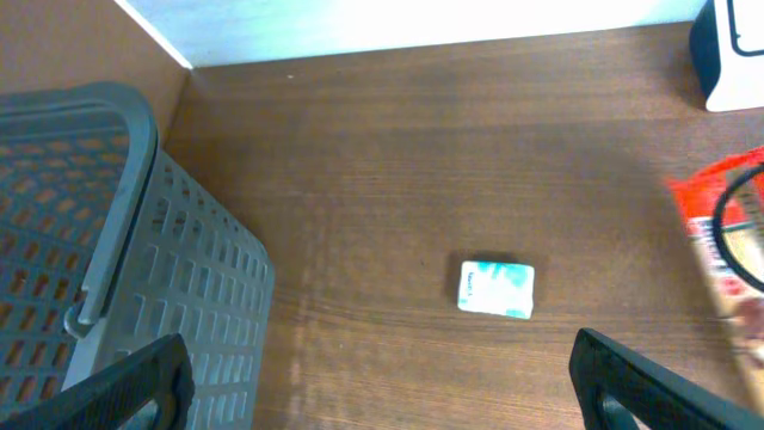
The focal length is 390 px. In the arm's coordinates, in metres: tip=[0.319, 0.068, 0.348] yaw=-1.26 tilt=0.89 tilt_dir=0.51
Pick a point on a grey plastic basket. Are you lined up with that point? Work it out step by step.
Grey plastic basket: pixel (108, 239)
Spot straight below the gripper: (461, 376)
Offset right in the image ≈ -0.188 m
Offset up in the image ≈ 0.071 m
Image right, in the arm's axes = (cos(yaw), sin(yaw)) = (cos(-1.26), sin(-1.26)) = (0.306, -0.952)
Image up, in the arm's axes = (-sin(yaw), cos(yaw)) = (0.952, 0.306)
Move = offset right × image right + offset up × image up = -0.188 × (0.306, -0.952) + 0.071 × (0.952, 0.306) = (0.010, 0.201) m
Target = tip + move = (0.319, 0.068) + (0.010, 0.201) = (0.329, 0.269) m
Distance to move = √(0.010² + 0.201²) = 0.201 m
Lined up (within 0.02 m)? 0.201 ≥ 0.02, so no
